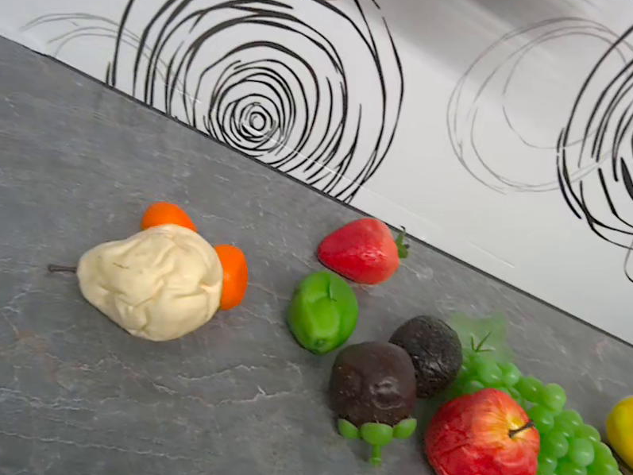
What distance is the surface at (5, 4) from the camera at (cm)? Just the number.
Answer: 50.1
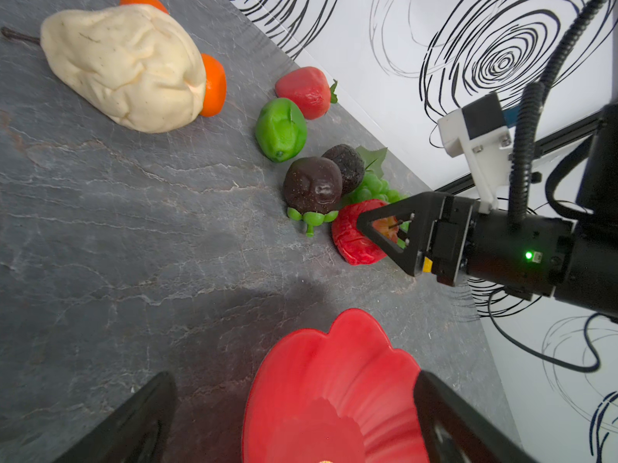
What distance is the surface at (450, 376) from the camera at (cm)? Just the number.
Answer: 42.5
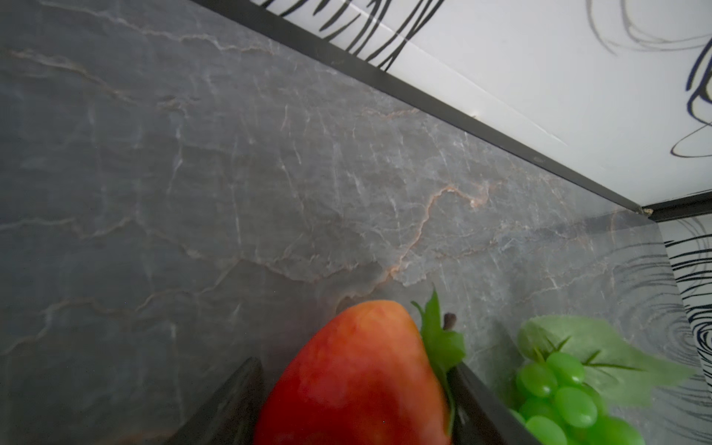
What distance is the surface at (577, 368) from the camera at (cm)? Just the number.
Answer: 15.0
